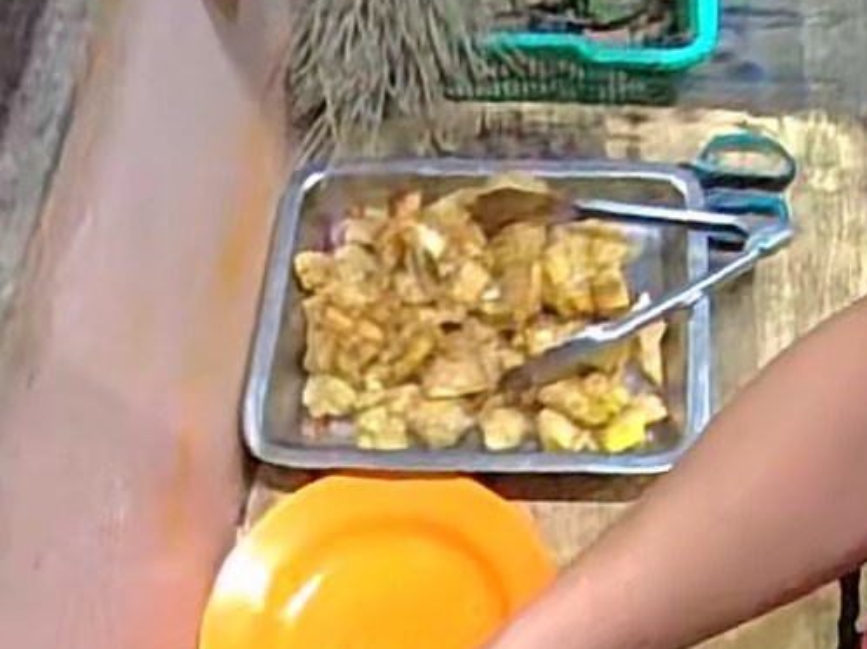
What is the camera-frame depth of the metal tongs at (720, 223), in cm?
86.6
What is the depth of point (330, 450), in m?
0.833
